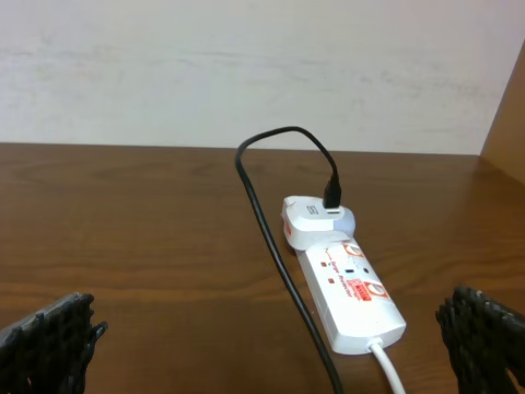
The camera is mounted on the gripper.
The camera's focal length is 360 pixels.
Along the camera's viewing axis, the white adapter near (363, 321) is 281 mm out.
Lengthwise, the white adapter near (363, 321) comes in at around 158 mm.
